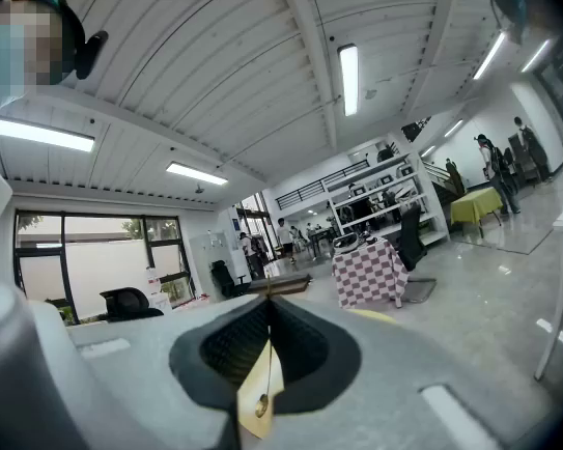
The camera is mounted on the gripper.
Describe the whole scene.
A gripper with dark jaws is in the foreground of a large, bright room with a ribbed white ceiling and long lights. Beyond it are office chairs, shelves, cloth-covered tables and several people standing in the background. Large windows are on the left.

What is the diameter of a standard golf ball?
About 43 mm

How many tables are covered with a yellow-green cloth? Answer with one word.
One

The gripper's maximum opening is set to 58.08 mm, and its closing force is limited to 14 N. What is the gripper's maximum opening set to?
58.08 mm

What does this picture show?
It shows a tilted, wide-angle view from a gripper of an indoor workspace with furniture and people.

Which is nearer to the camera, would you say: the point at column 333, row 145 or the point at column 238, row 242?
the point at column 333, row 145

What's the depth to the point at column 136, row 232? (in m)
2.76 meters

Is the point at column 172, row 190 located more distant from the camera compared to the point at column 231, row 83? Answer yes or no.
yes

What's the range from the camera to the checked cloth located at column 371, row 269? (in m)
1.55 meters

